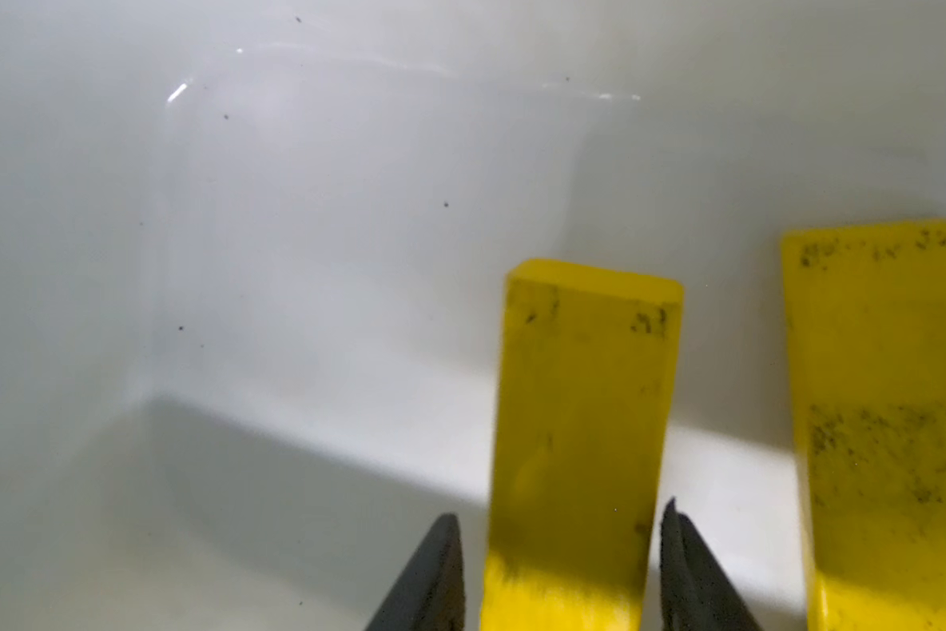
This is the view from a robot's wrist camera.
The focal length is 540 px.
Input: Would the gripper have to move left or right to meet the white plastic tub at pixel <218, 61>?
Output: Aligning the TCP with the white plastic tub requires a shift to the left.
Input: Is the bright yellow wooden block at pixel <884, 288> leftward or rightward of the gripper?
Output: The lateral correction needed for the bright yellow wooden block at pixel <884, 288> is to the right.
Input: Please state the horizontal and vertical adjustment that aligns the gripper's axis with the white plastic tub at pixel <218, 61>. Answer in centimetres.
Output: Aligning the claw with the white plastic tub at pixel <218, 61> in the gripper's frame takes 8.2 cm left and 6.5 cm up.
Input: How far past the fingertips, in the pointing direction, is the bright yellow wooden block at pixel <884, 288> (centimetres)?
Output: Depth-wise, along the approach, the bright yellow wooden block at pixel <884, 288> lies in front of the fingers by 1.7 cm.
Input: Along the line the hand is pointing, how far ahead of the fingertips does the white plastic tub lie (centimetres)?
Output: The approach depth from the fingertips to the white plastic tub is about 7.2 cm.
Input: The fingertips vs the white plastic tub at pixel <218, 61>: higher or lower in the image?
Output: In the image, the fingertips appear lower than the white plastic tub at pixel <218, 61>.
